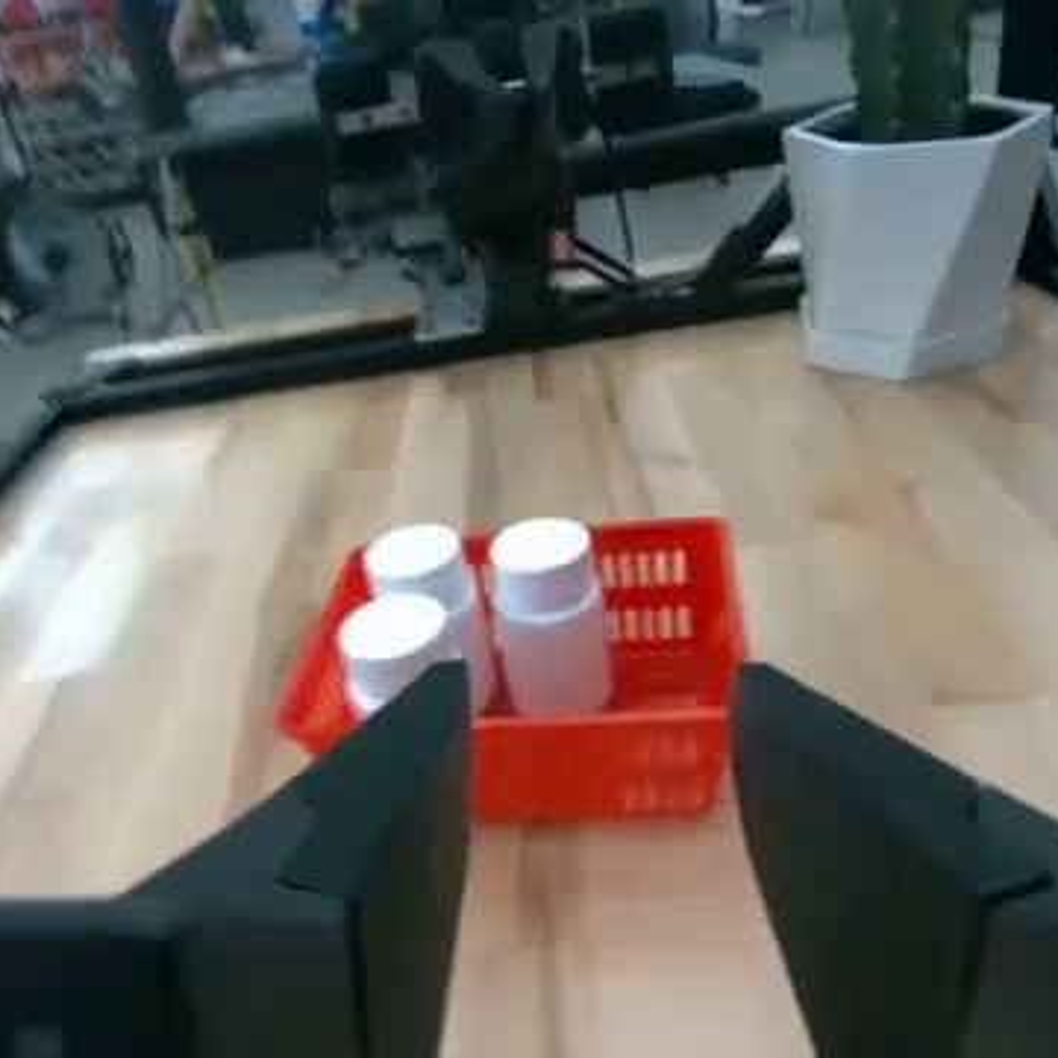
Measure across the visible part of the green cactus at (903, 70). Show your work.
Real size ≈ 6.2 cm
Edges: (853, 70), (968, 70)
Size in the image = 968 - 853 = 115 px
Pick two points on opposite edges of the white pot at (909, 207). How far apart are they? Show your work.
Real size ≈ 11.6 cm
Edges: (918, 145), (928, 371)
Size in the image = √((928 - 918)² + (371 - 145)²) = 226 px
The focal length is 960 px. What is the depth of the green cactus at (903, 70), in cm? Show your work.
Depth = focal length · real size / size in the image = 960 · 6.2 / 115 = 51.8 cm
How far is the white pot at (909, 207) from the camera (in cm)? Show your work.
Depth = focal length · real size / size in the image = 960 · 11.6 / 226 = 49.3 cm
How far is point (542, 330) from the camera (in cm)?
62.5
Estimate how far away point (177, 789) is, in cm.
34.5
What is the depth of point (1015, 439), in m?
0.448
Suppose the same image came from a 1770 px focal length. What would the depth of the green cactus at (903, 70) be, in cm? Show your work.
Depth = focal length · real size / size in the image = 1770 · 6.2 / 115 = 95.4 cm
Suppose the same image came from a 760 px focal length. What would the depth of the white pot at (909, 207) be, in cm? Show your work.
Depth = focal length · real size / size in the image = 760 · 11.6 / 226 = 39.0 cm
